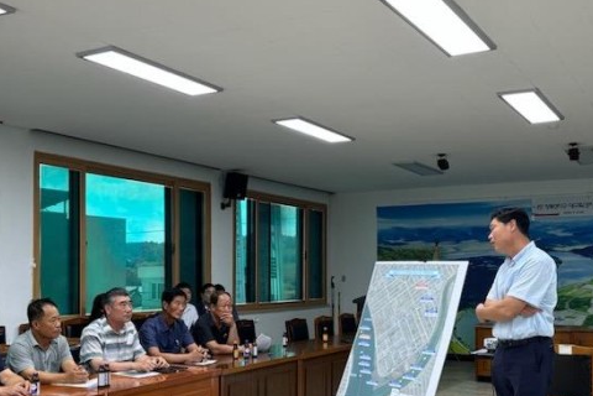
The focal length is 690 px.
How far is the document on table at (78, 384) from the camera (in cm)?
405.7
